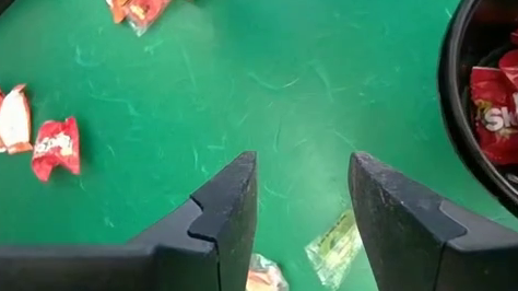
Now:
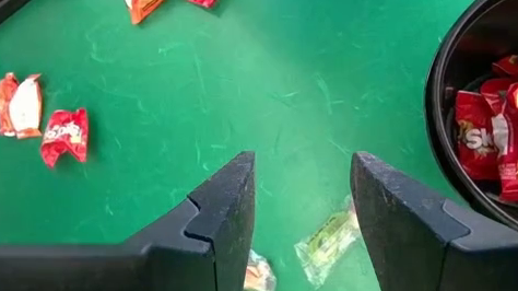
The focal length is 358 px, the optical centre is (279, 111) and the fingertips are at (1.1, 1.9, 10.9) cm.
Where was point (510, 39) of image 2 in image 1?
out of view
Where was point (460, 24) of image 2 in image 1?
out of view
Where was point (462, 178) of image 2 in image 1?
[484, 166]
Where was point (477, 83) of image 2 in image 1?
[492, 57]
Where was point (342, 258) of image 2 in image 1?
[357, 259]
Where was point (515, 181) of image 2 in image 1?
out of view
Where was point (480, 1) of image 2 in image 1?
out of view
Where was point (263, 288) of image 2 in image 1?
out of view
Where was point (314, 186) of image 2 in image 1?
[320, 183]
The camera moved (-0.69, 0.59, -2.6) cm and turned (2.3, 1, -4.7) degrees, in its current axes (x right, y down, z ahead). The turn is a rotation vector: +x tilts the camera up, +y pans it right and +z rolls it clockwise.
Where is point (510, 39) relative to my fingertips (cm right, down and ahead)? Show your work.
Same point in image 1: out of view, so can't triangulate
Depth ≈ 23.8 cm
Right of the camera ≈ 15.6 cm
Down from the camera ≈ -4.8 cm
Offset = (right, down, depth) − fingertips = (15.6, -4.8, 23.8) − (1.1, 1.9, 10.9) = (14.5, -6.7, 12.9) cm
Would closing now pinch that exact spot? no
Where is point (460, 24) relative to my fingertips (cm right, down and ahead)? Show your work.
Same point in image 1: out of view, so can't triangulate
Depth ≈ 19.1 cm
Right of the camera ≈ 9.8 cm
Down from the camera ≈ -4.7 cm
Offset = (right, down, depth) − fingertips = (9.8, -4.7, 19.1) − (1.1, 1.9, 10.9) = (8.7, -6.6, 8.2) cm
Would closing now pinch that exact spot? no
